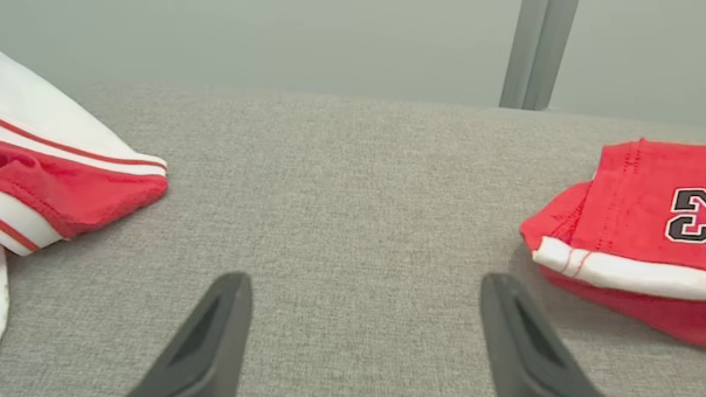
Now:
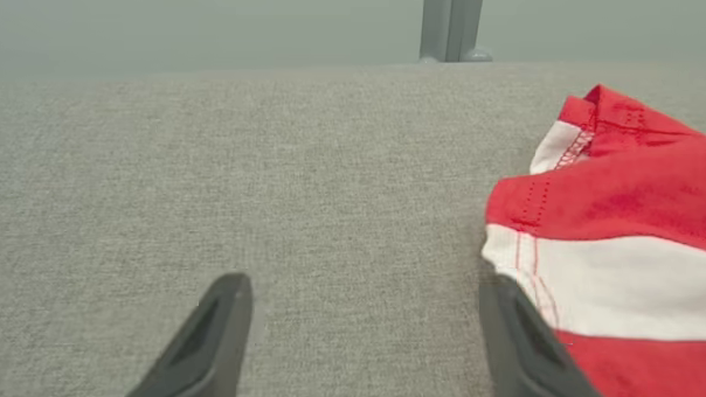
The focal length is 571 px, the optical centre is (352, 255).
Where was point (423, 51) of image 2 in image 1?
[502, 105]
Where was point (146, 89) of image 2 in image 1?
[299, 102]
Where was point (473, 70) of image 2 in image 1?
[553, 117]
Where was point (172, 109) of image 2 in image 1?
[323, 117]
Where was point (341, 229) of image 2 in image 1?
[457, 207]
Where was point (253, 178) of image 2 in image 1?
[390, 168]
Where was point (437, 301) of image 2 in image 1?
[526, 258]
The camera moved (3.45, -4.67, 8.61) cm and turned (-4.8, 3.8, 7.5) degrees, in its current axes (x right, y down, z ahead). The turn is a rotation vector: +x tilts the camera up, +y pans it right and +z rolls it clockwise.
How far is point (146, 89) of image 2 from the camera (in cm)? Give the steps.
Same point in image 1: (299, 102)
Lens distortion: small
With the camera's turn undone = (299, 102) rotated by (4.8, -3.8, -7.5) degrees = (235, 59)
Shift in x = 235 − 146 = 89 px
Pixels from centre = 235 − 352 = -117 px
Depth = (focal length × move right − pixels from centre × move ahead) / shift = (571 × 3.45 − (-117) × 8.61) / 89 = (1969.95 − (-1007.37)) / 89 = 2977.32 / 89 = 33.5 cm
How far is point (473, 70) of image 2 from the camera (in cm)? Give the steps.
Same point in image 1: (553, 117)
Lens distortion: small
With the camera's turn undone = (553, 117) rotated by (4.8, -3.8, -7.5) degrees = (493, 46)
Shift in y = 46 − 70 = -24 px
Pixels from centre = 46 − 255 = -209 px
Depth = (focal length × move down − pixels from centre × move ahead) / shift = (571 × (-4.67) − (-209) × 8.61) / (-24) = (-2666.57 − (-1799.49)) / (-24) = -867.08 / (-24) = 36.1 cm
